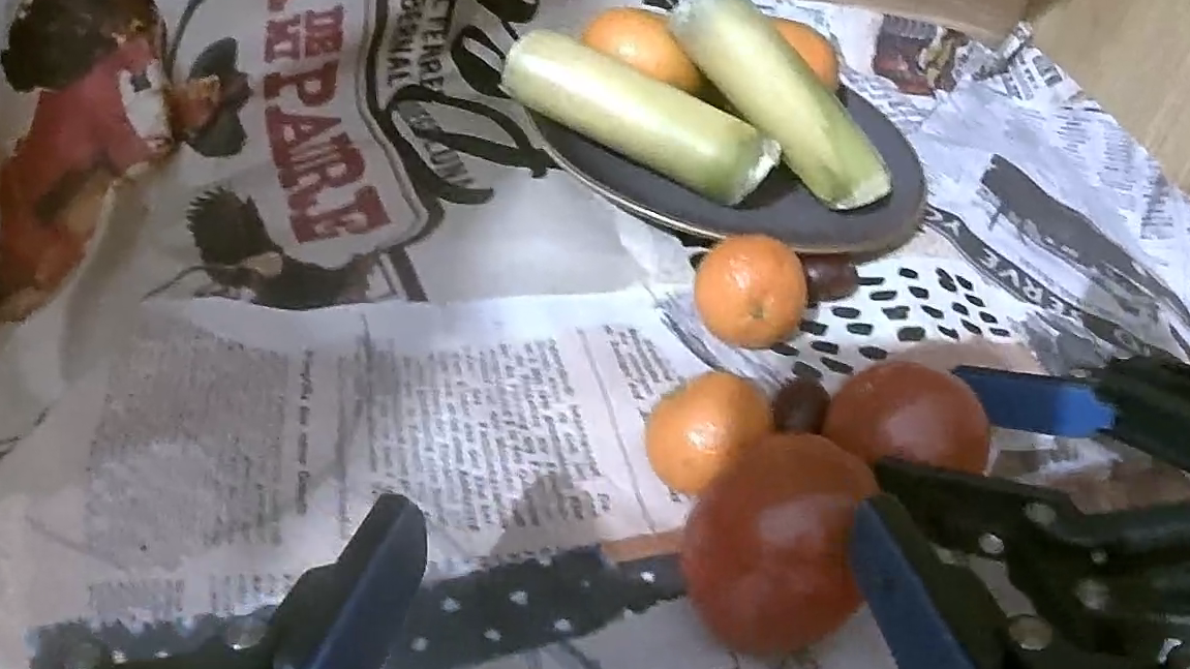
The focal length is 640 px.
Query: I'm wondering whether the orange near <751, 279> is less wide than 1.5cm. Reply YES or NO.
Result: NO.
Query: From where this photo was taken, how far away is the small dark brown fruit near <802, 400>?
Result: 18.0cm.
